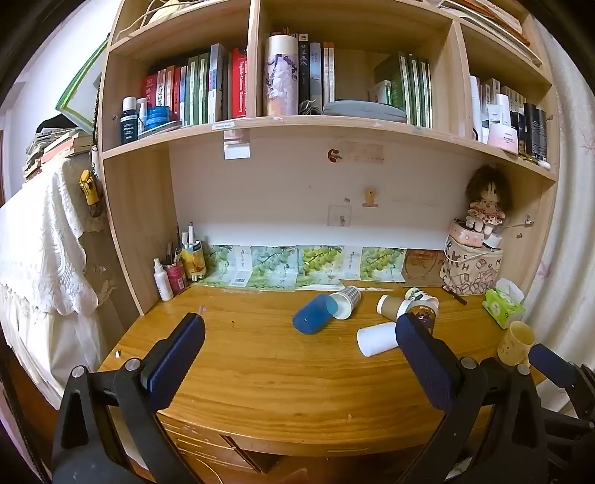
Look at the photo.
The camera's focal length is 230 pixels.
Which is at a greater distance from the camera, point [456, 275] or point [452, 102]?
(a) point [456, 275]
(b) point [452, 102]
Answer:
(a) point [456, 275]
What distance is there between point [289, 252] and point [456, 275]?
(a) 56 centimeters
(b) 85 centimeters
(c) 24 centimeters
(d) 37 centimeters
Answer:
(a) 56 centimeters
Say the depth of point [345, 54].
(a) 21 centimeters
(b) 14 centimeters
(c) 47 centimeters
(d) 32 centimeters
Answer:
(c) 47 centimeters
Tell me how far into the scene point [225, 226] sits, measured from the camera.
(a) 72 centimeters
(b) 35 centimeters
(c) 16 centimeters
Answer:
(a) 72 centimeters
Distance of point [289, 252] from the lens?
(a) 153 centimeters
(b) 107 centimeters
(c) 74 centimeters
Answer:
(c) 74 centimeters
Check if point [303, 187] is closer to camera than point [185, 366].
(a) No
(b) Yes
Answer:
(a) No
